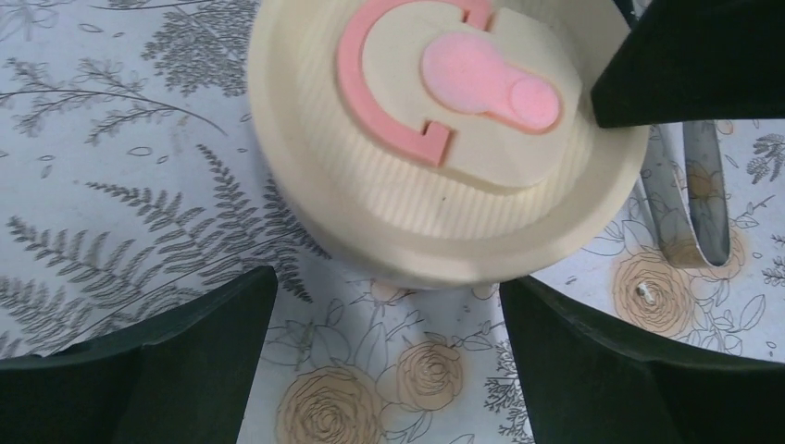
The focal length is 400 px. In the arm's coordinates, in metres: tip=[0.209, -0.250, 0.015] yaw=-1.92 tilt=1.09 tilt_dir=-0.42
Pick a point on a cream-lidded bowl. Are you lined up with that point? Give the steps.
Cream-lidded bowl: at (469, 219)
Going straight down, the gripper lands at: (388, 276)
Error right in the picture ≈ 0.015 m
Error up in the picture ≈ 0.011 m
Picture right, in the arm's axes = (cos(yaw), sin(yaw)) = (cos(-1.92), sin(-1.92)) = (-0.342, -0.940)
Picture up, in the arm's axes = (-sin(yaw), cos(yaw)) = (0.940, -0.342)
Move = error right × picture right + error up × picture up = 0.015 × (-0.342, -0.940) + 0.011 × (0.940, -0.342) = (0.005, -0.018) m
New position = tip + move = (0.209, -0.250) + (0.005, -0.018) = (0.214, -0.268) m
Distance to move = √(0.005² + (-0.018)²) = 0.019 m
Lined up (within 0.02 m)? 0.019 < 0.02, so yes
